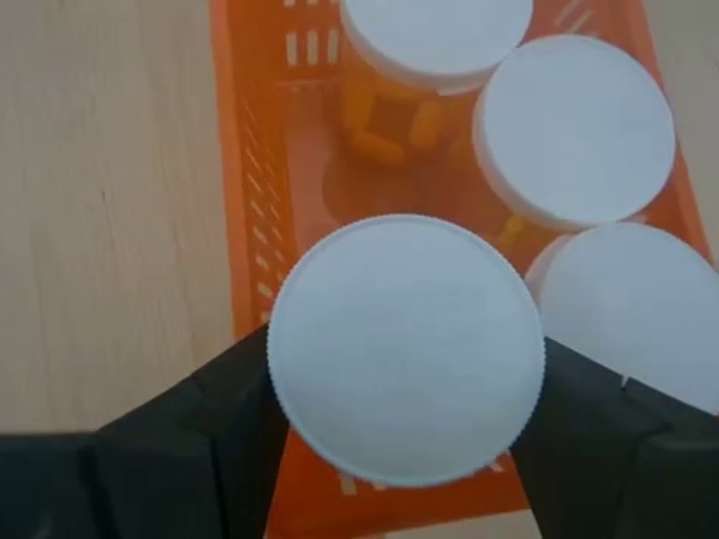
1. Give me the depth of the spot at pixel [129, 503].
4.2 cm
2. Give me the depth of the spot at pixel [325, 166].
16.9 cm
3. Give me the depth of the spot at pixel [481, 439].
8.2 cm
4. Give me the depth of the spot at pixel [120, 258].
15.7 cm
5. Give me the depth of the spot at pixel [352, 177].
17.0 cm
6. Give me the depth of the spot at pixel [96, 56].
17.0 cm
